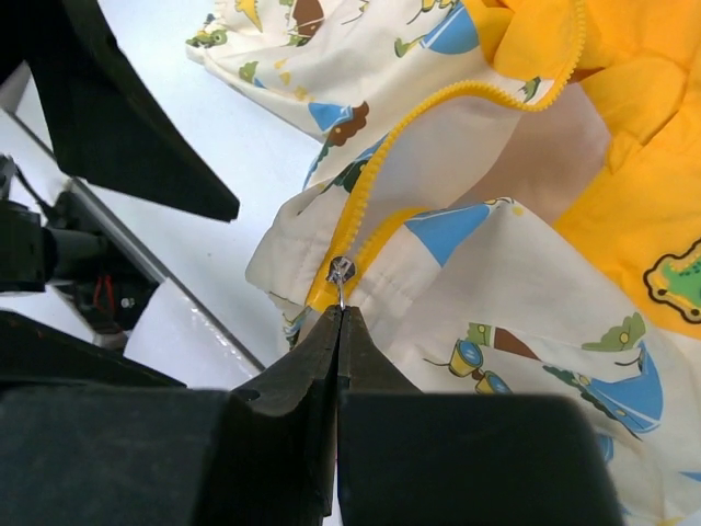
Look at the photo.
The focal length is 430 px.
From the camera, how far is the point at x=185, y=65? Give it in centimetres. 46.3 cm
From the camera, how far is the point at x=646, y=396? Give it in centimetres. 21.7 cm
From the camera, how far is the point at x=21, y=127? Give it in centimetres. 57.7 cm
From the camera, how far is the point at x=106, y=112? Give it in centimetres. 16.0 cm
From the camera, how far is the point at x=70, y=152? Give it in centimetres. 17.6 cm
